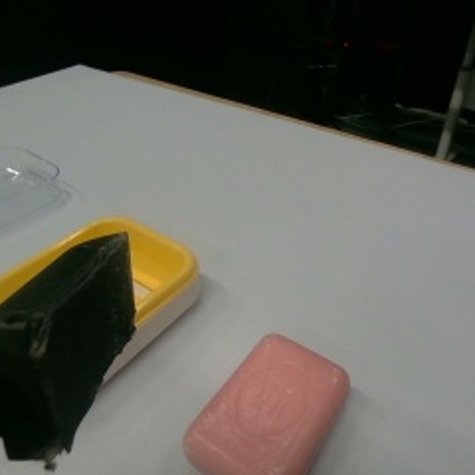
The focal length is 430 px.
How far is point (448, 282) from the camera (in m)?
0.312
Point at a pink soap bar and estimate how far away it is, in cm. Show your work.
Pixel: (260, 430)
Edge pixels: (219, 392), (319, 444)
Apparent size = √((319 - 219)² + (444 - 392)²) = 113 px
True size ≈ 5.2 cm
Distance from the camera = focal length × true size / apparent size = 430 × 5.2 / 113 = 19.8 cm
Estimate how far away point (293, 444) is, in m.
0.186
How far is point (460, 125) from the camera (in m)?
1.955
